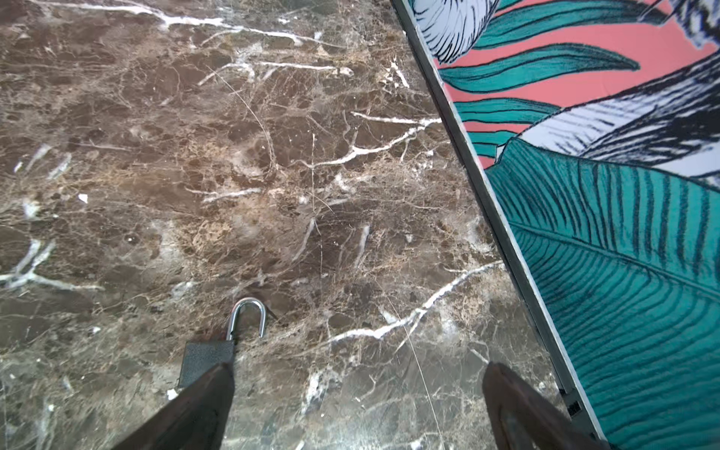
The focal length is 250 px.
* **front-most of the spot at pixel (441, 360), the spot at pixel (351, 104):** spot at pixel (441, 360)
* **front-most of the spot at pixel (470, 333), the spot at pixel (482, 19):** spot at pixel (470, 333)
* **front-most of the spot at pixel (599, 344), the spot at pixel (116, 257):** spot at pixel (116, 257)
